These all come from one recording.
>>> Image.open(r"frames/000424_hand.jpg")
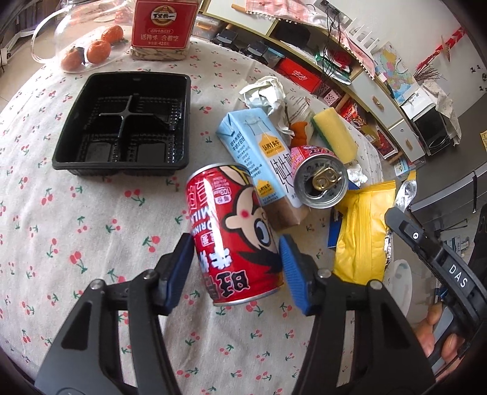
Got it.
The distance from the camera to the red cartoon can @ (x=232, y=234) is 99 mm.
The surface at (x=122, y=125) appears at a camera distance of 126 mm.
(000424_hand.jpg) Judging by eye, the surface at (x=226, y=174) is 113 mm from the camera.
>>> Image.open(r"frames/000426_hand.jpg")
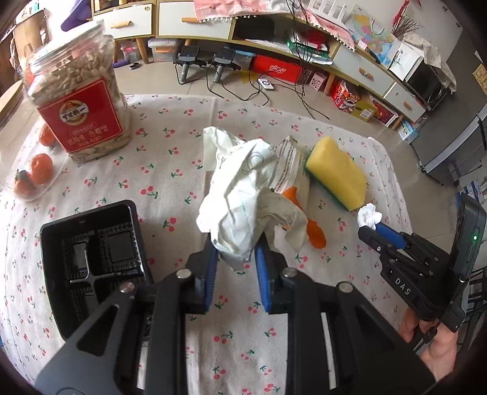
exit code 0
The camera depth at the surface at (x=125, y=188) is 169 mm.
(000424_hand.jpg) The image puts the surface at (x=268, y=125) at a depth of 171 mm.
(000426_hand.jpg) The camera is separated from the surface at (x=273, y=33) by 700 mm.
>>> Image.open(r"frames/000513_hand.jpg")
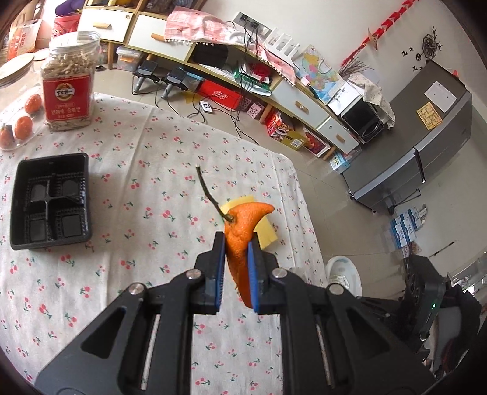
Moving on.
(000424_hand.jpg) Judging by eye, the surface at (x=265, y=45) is 784 mm from the camera.
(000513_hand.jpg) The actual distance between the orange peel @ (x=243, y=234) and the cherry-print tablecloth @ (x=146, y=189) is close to 189 mm.
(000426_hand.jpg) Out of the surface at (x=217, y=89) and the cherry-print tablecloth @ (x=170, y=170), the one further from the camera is the surface at (x=217, y=89).
